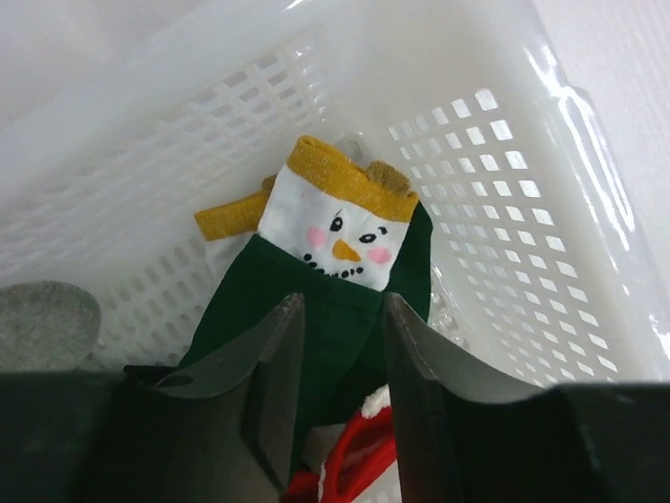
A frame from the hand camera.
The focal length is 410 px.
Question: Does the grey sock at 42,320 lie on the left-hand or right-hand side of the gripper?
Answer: left

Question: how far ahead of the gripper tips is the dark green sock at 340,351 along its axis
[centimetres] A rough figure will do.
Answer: 1

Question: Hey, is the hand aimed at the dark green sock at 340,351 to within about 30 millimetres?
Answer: No.

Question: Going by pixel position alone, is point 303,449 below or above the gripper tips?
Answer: Below.

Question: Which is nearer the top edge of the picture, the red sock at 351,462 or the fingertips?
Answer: The fingertips.

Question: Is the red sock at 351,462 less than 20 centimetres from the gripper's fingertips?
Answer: Yes.

